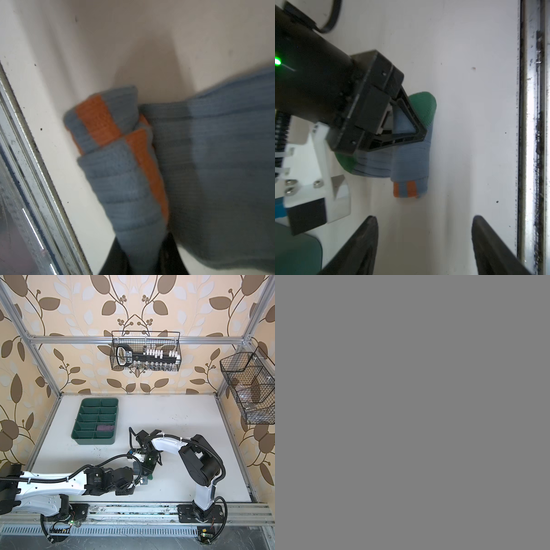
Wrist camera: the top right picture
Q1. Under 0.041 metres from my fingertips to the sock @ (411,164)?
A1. No.

